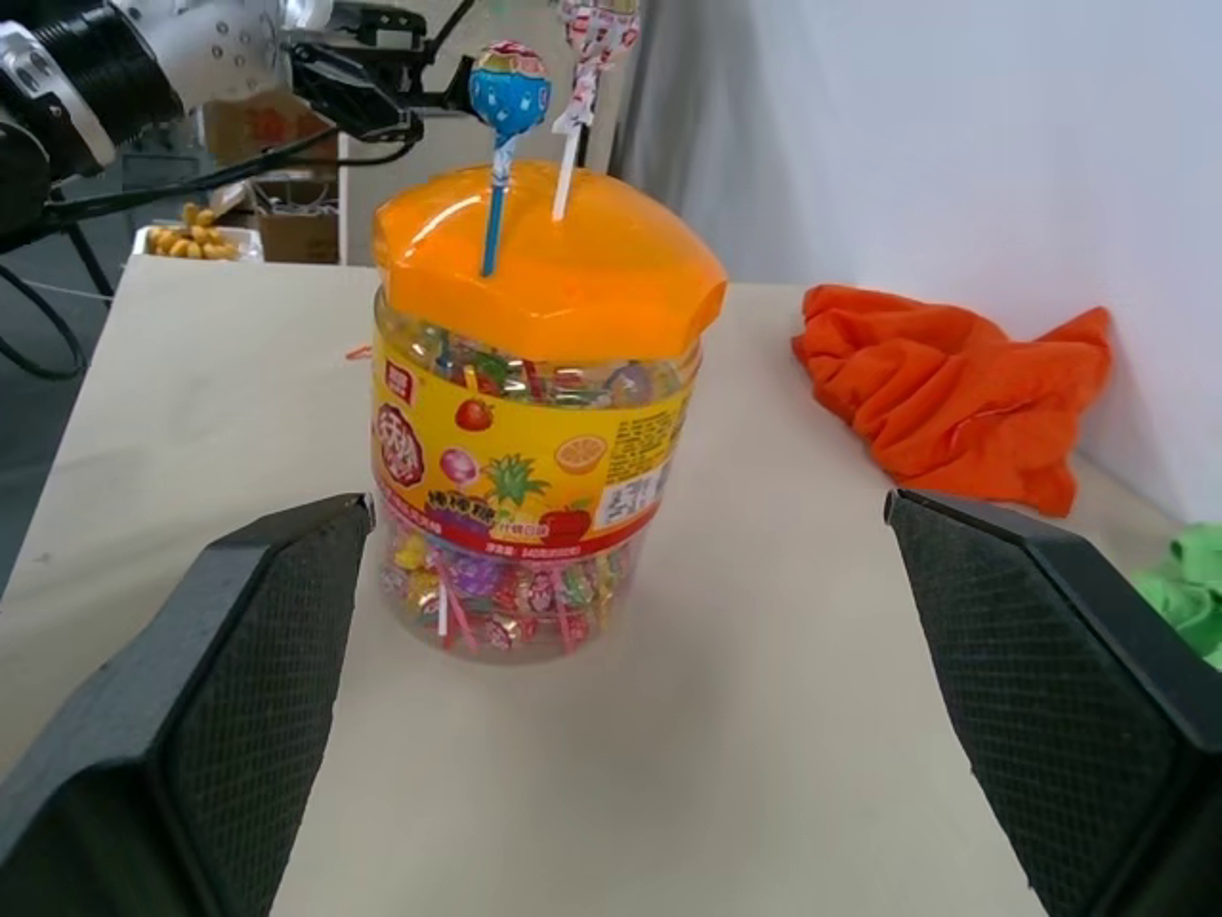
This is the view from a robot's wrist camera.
| longest extent of the jar | 23.5 centimeters |
| the jar est. width | 13.4 centimeters |
| estimated depth of the white stick at (575, 134) | 26.2 centimeters |
